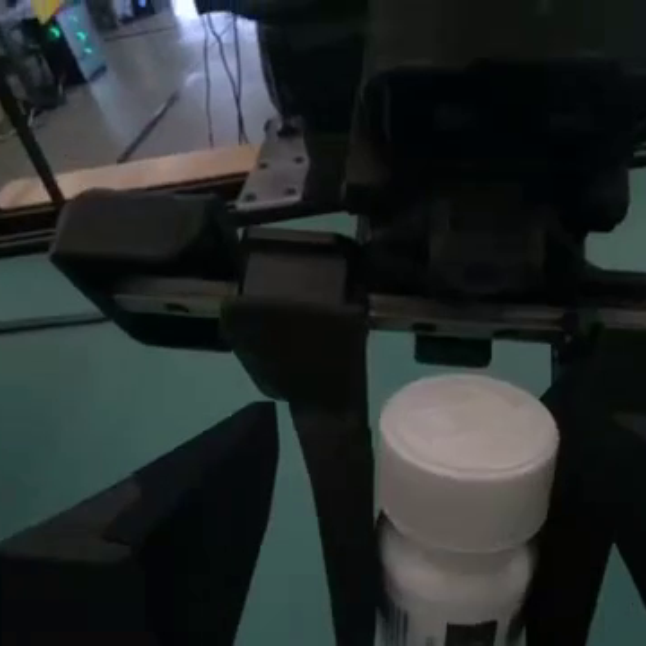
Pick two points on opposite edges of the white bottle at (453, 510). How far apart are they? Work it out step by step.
Real size ≈ 2.8 cm
Edges: (383, 510), (546, 510)
Apparent size = 546 − 383 = 163 px
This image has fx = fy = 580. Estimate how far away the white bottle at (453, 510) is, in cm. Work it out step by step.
Depth = focal length × real size / apparent size = 580 × 2.8 / 163 = 10.0 cm
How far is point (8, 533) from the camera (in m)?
0.27
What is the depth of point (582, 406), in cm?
12.2
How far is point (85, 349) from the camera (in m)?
0.36
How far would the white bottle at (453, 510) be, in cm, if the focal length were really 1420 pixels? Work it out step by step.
Depth = focal length × real size / apparent size = 1420 × 2.8 / 163 = 24.4 cm
